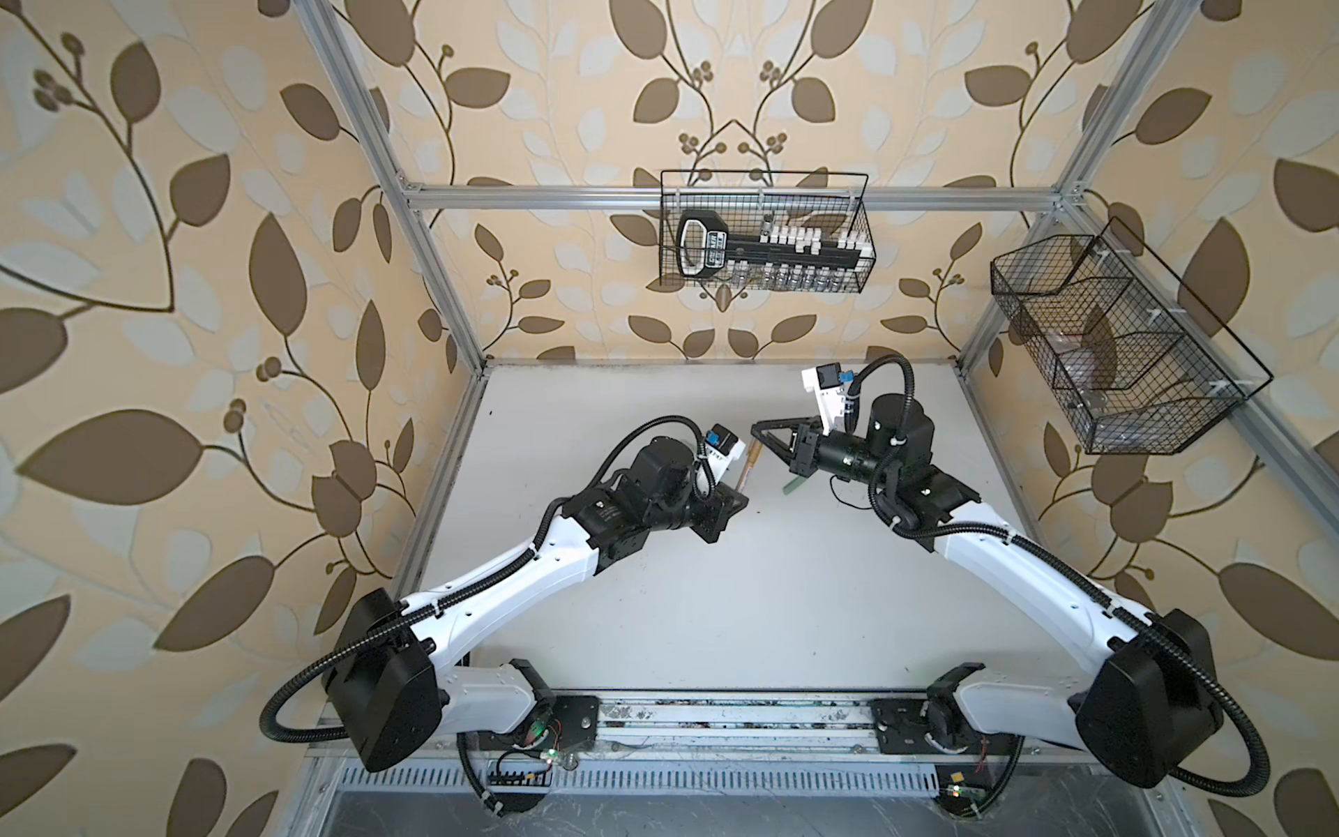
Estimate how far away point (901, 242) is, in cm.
101.7
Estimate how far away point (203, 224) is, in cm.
58.2
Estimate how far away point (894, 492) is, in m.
0.591
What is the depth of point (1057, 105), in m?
0.821
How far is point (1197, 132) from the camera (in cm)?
70.9
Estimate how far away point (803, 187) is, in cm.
93.5
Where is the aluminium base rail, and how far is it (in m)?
(675, 743), 0.738 m
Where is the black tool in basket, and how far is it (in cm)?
(705, 250), 85.4 cm
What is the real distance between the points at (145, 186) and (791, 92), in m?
0.819
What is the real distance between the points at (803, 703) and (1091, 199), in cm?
96.9
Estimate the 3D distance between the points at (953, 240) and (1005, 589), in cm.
75.8
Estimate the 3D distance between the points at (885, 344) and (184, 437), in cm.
123.0
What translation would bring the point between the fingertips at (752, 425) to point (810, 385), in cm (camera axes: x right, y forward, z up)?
6.6, -6.7, 5.4
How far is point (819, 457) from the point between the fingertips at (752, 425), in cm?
11.1
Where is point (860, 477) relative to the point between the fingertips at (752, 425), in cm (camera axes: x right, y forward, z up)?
12.3, -9.0, -6.3
